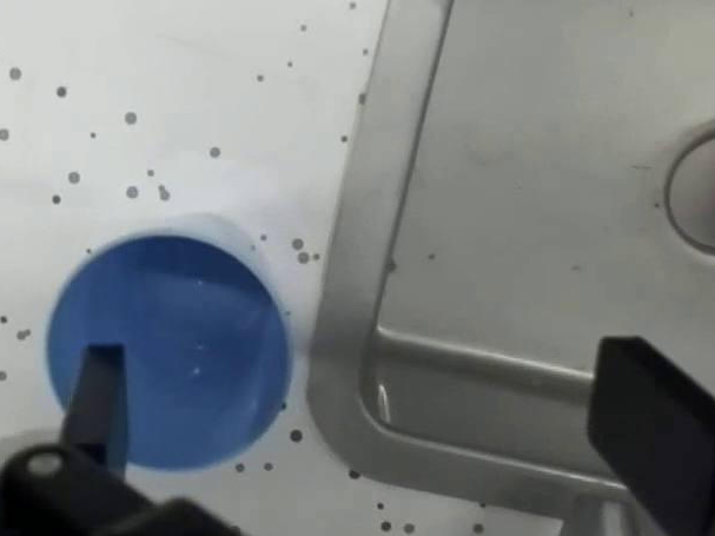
Input: camera distance: the surface at column 405, row 443 less than the surface at column 550, row 91? Format: JSON
Output: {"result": true}
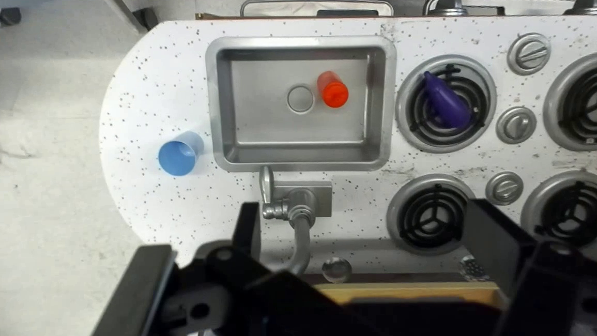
Input: camera distance: the surface at column 31, row 28 less than the surface at column 279, row 183? Format: JSON
Output: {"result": false}
